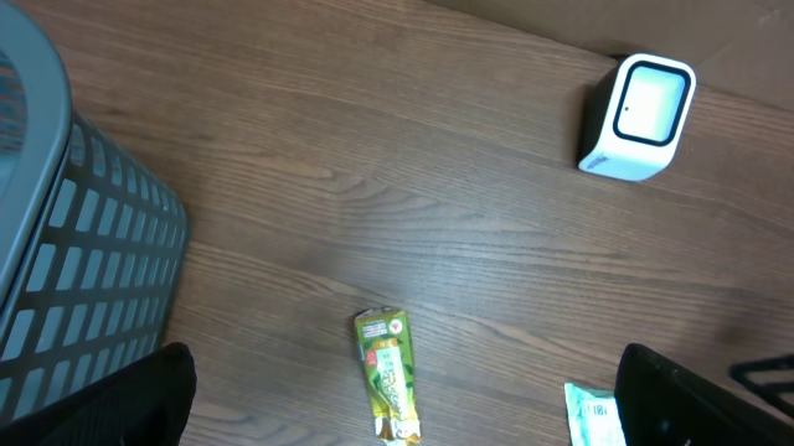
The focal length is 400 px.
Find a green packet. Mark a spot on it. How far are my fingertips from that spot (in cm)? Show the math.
Where the fingertips would meet: pixel (395, 367), depth ≈ 9.5 cm
Green packet: pixel (387, 390), depth ≈ 40.1 cm
Ahead = object depth - fingertip depth = 40.1 - 9.5 = 30.6 cm
Right of the fingertips ≈ -1.1 cm
Down from the fingertips ≈ 13.2 cm
Total distance = √(ahead² + right² + down²) = √(30.6² + (-1.1)² + 13.2²) = 33.3 cm
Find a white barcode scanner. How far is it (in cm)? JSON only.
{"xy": [639, 114], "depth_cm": 44.1}
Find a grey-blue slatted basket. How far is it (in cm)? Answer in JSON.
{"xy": [75, 248], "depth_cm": 23.7}
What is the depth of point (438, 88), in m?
0.504
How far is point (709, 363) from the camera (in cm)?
47.9
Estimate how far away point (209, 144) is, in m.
0.470
